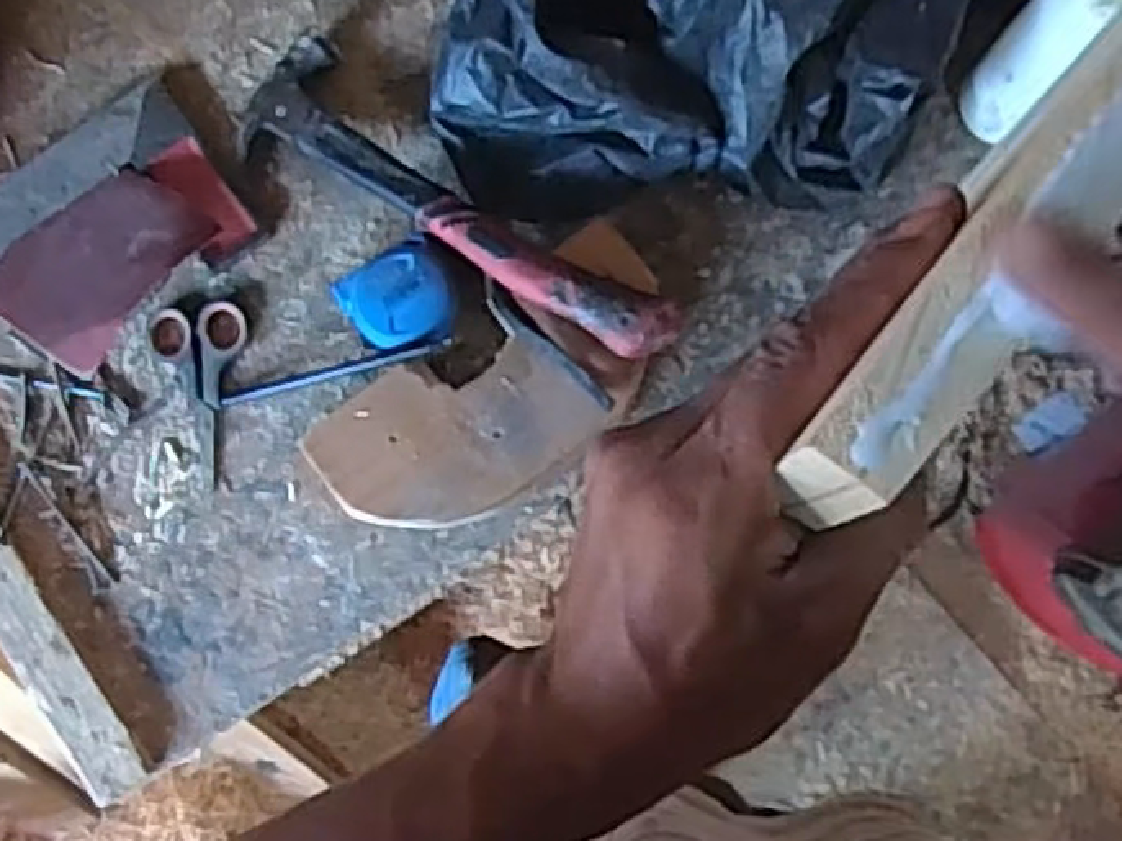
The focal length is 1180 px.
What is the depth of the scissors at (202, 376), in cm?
69.6
